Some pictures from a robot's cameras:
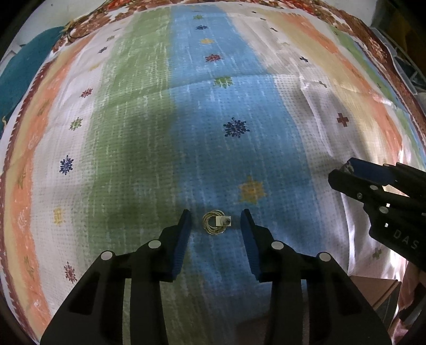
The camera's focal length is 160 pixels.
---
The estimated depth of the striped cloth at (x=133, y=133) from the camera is 14.0 centimetres.
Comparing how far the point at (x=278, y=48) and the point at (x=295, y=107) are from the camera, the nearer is the point at (x=295, y=107).
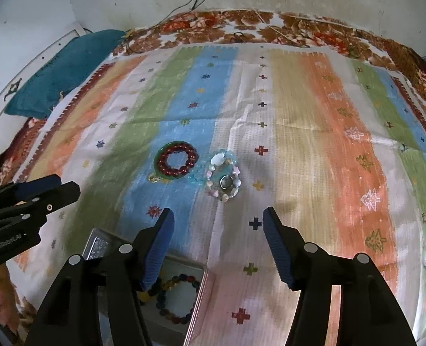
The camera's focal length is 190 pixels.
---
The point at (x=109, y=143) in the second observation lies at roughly 35.0 centimetres from the camera.
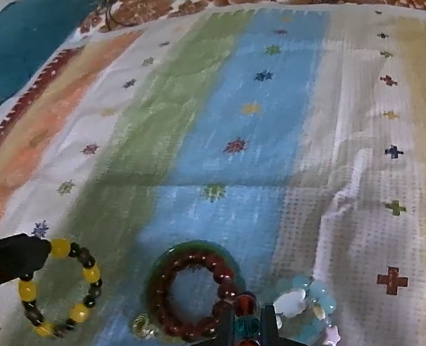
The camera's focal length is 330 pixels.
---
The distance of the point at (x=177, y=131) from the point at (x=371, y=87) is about 20.7 centimetres.
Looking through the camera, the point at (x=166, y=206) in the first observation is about 12.1 centimetres away.
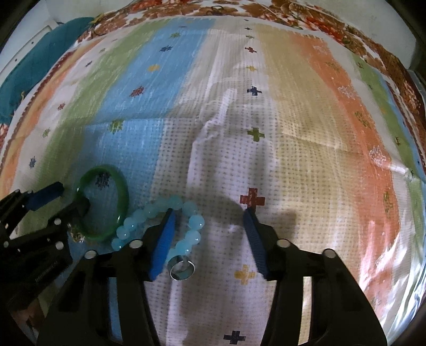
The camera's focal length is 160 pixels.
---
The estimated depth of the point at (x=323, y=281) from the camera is 4.7 centimetres.
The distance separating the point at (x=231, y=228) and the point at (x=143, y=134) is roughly 11.6 centimetres.
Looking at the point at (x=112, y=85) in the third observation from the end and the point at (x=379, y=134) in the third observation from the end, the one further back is the point at (x=112, y=85) in the third observation from the end.
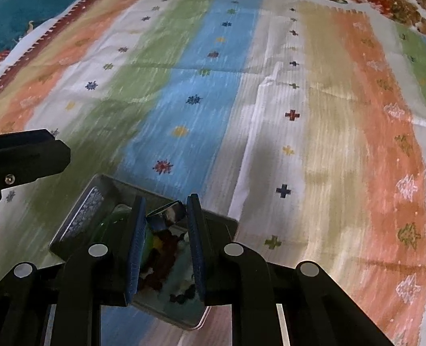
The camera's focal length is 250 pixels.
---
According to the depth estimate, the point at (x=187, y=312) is 20.5 centimetres from the camera.
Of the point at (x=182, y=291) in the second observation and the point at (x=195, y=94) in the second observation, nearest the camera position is the point at (x=182, y=291) in the second observation.
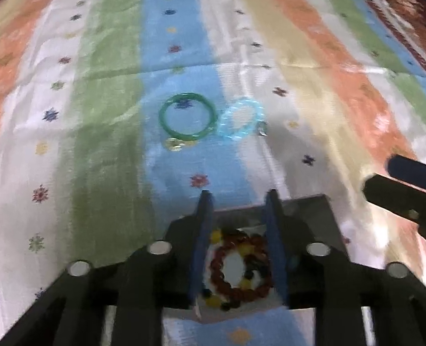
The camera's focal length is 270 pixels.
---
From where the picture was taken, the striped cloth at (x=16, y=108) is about 30.0 centimetres away.
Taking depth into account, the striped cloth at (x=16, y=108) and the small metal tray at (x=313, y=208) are 40.3 centimetres apart.
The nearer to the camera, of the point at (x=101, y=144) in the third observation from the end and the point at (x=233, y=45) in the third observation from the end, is the point at (x=101, y=144) in the third observation from the end.
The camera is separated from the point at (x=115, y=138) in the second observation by 35.6 centimetres.
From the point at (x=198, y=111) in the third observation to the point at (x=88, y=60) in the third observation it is 37.5 centimetres.
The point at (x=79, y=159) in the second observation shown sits 33.3 centimetres from the camera.
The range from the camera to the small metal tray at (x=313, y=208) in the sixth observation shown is 24.4 centimetres.
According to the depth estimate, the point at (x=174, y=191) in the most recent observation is 29.2 centimetres from the camera.
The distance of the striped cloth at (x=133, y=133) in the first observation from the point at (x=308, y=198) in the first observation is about 17.1 centimetres.
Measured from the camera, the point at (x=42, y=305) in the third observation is 24.4 centimetres away.
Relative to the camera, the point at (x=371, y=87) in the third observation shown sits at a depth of 30.8 centimetres.
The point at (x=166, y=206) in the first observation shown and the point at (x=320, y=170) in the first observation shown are 14.1 centimetres apart.
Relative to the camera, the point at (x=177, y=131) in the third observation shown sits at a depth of 34.5 centimetres.
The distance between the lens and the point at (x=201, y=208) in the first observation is 12.3 centimetres.
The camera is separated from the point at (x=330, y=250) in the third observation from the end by 6.2 centimetres.
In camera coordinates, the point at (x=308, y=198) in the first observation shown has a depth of 12.5 centimetres.
